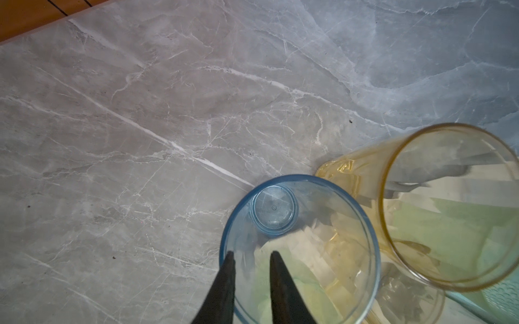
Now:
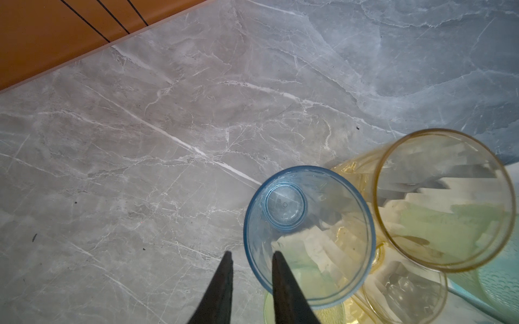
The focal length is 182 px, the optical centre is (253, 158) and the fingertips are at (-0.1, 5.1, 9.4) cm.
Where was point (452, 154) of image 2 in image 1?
[463, 151]
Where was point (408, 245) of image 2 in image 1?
[410, 255]
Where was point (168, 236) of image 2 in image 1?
[142, 242]
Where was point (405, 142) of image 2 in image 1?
[417, 138]
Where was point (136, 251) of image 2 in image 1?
[104, 260]
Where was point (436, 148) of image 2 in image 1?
[447, 145]
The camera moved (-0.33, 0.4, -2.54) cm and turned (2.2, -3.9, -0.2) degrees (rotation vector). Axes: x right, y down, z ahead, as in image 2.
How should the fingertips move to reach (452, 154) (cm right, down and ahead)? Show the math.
In image 1: (463, 151)
Lens distortion: small
Corrected for the turn = (463, 151) rotated by (-2.2, 3.9, 0.2) degrees = (494, 159)
Disparity in x = 494 - 452 = 42 px
Pixels from centre = 494 - 253 = 241 px
Depth = (focal length * move right - pixels from centre * move ahead) / disparity = (182 * (-0.33) - 241 * (-2.54)) / 42 = (-60.06 - (-612.14)) / 42 = 552.08 / 42 = 13.1 cm
Right of the camera = (x - centre x) * depth / focal length = (452 - 253) * 13.1 / 182 = 14.3 cm
Down from the camera = (y - centre y) * depth / focal length = (154 - 158) * 13.1 / 182 = -0.3 cm
Offset = (right, down, depth) - fingertips = (14.3, -0.3, 13.1) - (-0.1, 5.1, 9.4) = (14.4, -5.4, 3.7) cm
Between the fingers? no
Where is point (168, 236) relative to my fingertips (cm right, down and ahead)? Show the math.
In image 1: (142, 242)
Lens distortion: small
Corrected for the turn = (142, 242) rotated by (-2.2, 3.9, 0.2) degrees = (156, 247)
Disparity in x = 156 - 168 = -12 px
Pixels from centre = 156 - 253 = -97 px
Depth = (focal length * move right - pixels from centre * move ahead) / disparity = (182 * (-0.33) - (-97) * (-2.54)) / (-12) = (-60.06 - 246.38) / (-12) = -306.44 / (-12) = 25.5 cm
Right of the camera ≈ -11.8 cm
Down from the camera ≈ 10.1 cm
Offset = (right, down, depth) - fingertips = (-11.8, 10.1, 25.5) - (-0.1, 5.1, 9.4) = (-11.7, 5.0, 16.1) cm
Between the fingers? no
